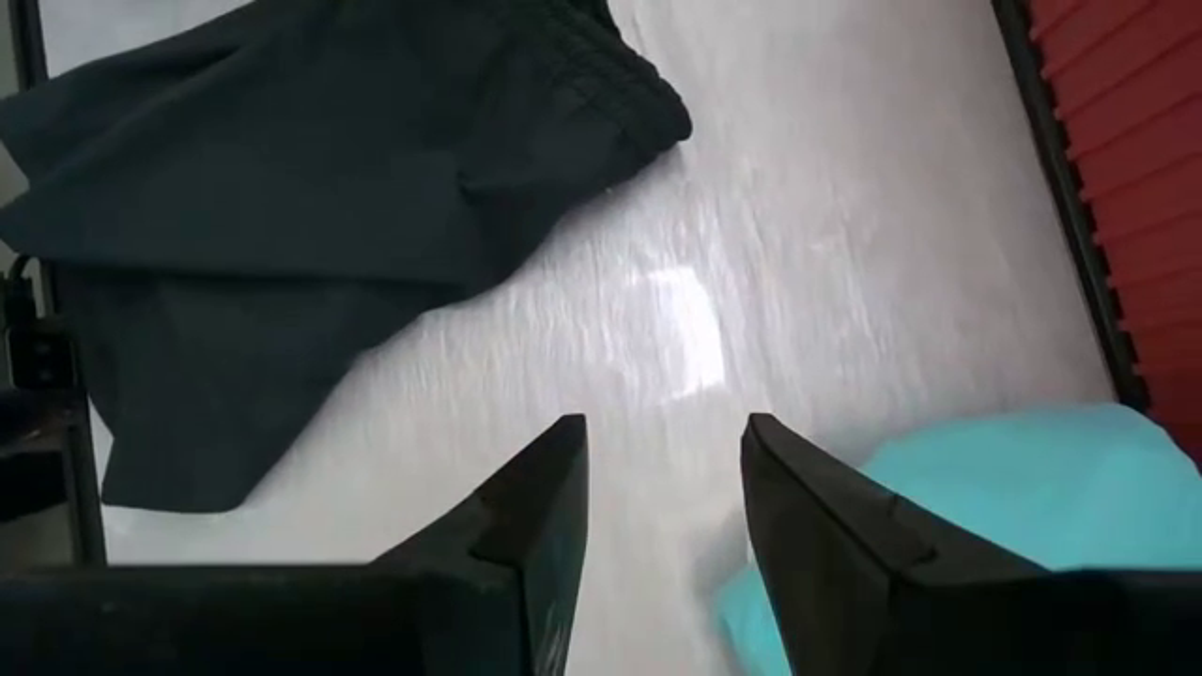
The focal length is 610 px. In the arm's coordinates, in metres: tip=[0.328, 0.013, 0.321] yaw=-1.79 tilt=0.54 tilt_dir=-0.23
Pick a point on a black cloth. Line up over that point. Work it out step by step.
Black cloth: at (314, 166)
Going straight down, the gripper lands at: (614, 448)
Gap right in the image: about -0.216 m
Gap up in the image: about 0.197 m
Image right, in the arm's axes = (cos(yaw), sin(yaw)) = (cos(-1.79), sin(-1.79)) = (-0.217, -0.976)
Image up, in the arm's axes = (-sin(yaw), cos(yaw)) = (0.976, -0.217)
Move = gap right * image right + gap up * image up = -0.216 * (-0.217, -0.976) + 0.197 * (0.976, -0.217) = (0.239, 0.168) m
Goal = tip + move = (0.328, 0.013) + (0.239, 0.168) = (0.567, 0.181) m
Distance to move = sqrt(0.239^2 + 0.168^2) = 0.292 m
Lined up to begin with (within 0.02 m)? 0.292 >= 0.02, so no
